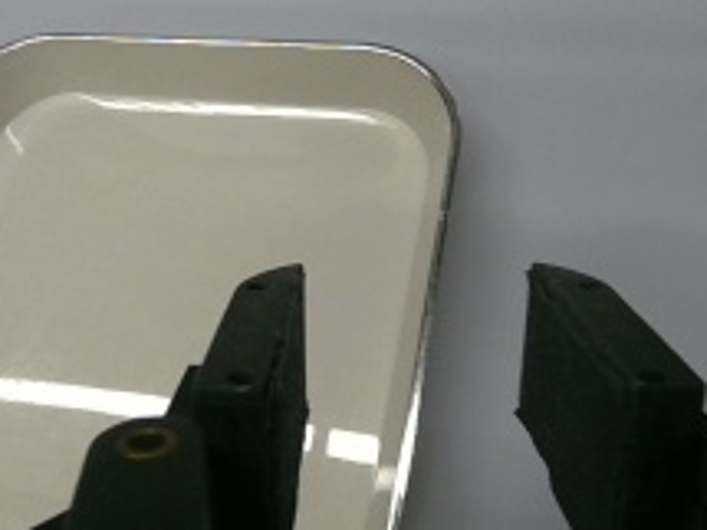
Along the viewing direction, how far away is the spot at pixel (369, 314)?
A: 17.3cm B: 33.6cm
A
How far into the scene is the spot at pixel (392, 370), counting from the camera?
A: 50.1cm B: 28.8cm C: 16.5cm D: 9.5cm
C
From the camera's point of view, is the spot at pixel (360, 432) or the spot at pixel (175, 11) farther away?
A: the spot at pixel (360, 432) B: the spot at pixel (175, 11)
B
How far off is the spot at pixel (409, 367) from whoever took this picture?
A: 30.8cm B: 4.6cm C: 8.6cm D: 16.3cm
D
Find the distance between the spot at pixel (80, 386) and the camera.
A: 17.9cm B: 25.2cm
A
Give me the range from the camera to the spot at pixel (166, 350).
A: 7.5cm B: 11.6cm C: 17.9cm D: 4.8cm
C
